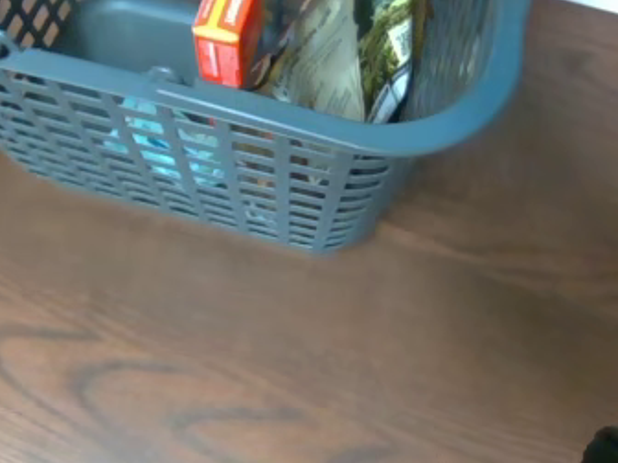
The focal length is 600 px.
Tell me how far into the scene the spot at column 545, row 48 sits, measured from the camera. (in m) Leave out the unit. -> 0.680
By what amount is the spot at column 602, row 21 deeper than the spot at column 370, row 399? (in m) Leave out the unit. -> 0.182
Depth estimate for the spot at column 214, row 124, please. (in m) Leave out the unit. -> 0.338
Out of the spot at column 19, row 13 and the spot at column 545, row 116, which one is the farther away? -> spot at column 545, row 116
How far does the spot at column 585, row 65 lie from the point of view of this shot? (in m) Leave out the unit. -> 0.673
how far the spot at column 19, row 13 from the spot at column 545, row 48
(in m) Leave out the unit. -> 0.538
